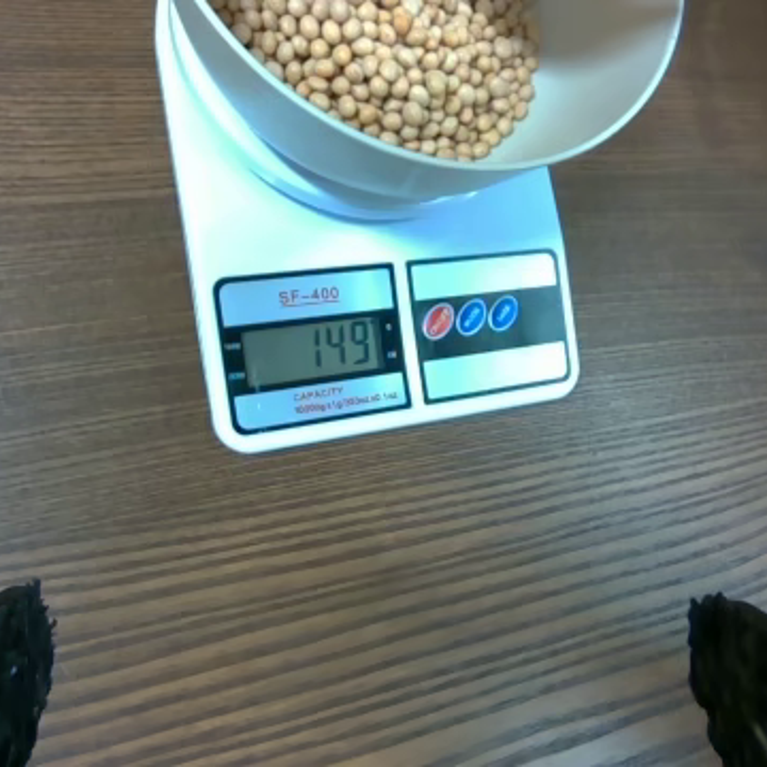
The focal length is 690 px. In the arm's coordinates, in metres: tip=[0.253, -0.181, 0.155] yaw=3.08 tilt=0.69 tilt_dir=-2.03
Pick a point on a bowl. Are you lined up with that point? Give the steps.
Bowl: at (610, 39)
Spot straight below the gripper: (245, 551)
Offset right in the image ≈ 0.108 m
Offset up in the image ≈ 0.178 m
Image right, in the arm's axes = (cos(yaw), sin(yaw)) = (cos(3.08), sin(3.08)) = (-0.998, 0.062)
Image up, in the arm's axes = (-sin(yaw), cos(yaw)) = (-0.062, -0.998)
Move = offset right · image right + offset up · image up = 0.108 · (-0.998, 0.062) + 0.178 · (-0.062, -0.998) = (-0.119, -0.171) m
Target = tip + move = (0.253, -0.181) + (-0.119, -0.171) = (0.134, -0.352) m
Length of the move = √((-0.119)² + (-0.171)²) = 0.208 m
Lined up (within 0.02 m)? 0.208 ≥ 0.02, so no
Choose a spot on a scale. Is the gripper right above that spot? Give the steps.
Scale: at (388, 322)
Spot straight below the gripper: (245, 551)
Offset right in the image ≈ 0.048 m
Offset up in the image ≈ 0.086 m
Image right, in the arm's axes = (cos(yaw), sin(yaw)) = (cos(3.08), sin(3.08)) = (-0.998, 0.062)
Image up, in the arm's axes = (-sin(yaw), cos(yaw)) = (-0.062, -0.998)
Move = offset right · image right + offset up · image up = 0.048 · (-0.998, 0.062) + 0.086 · (-0.062, -0.998) = (-0.053, -0.083) m
Target = tip + move = (0.253, -0.181) + (-0.053, -0.083) = (0.200, -0.264) m
Length of the move = √((-0.053)² + (-0.083)²) = 0.098 m
Lined up (within 0.02 m)? 0.098 ≥ 0.02, so no
